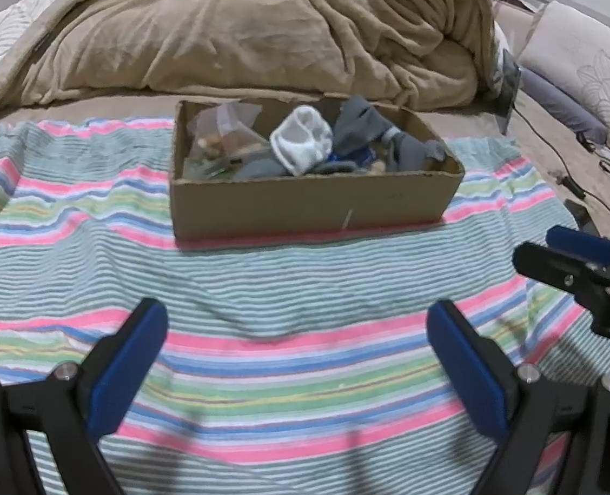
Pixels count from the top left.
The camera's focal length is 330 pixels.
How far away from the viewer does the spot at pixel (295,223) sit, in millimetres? 266 mm from the camera.
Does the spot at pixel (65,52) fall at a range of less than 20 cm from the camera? no
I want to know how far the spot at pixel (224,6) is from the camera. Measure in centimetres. Roughly 41.3 cm.
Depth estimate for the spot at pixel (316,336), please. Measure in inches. Roughly 9.3 in.
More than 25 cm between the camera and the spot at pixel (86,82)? yes
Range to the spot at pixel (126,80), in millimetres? About 428 mm from the camera.
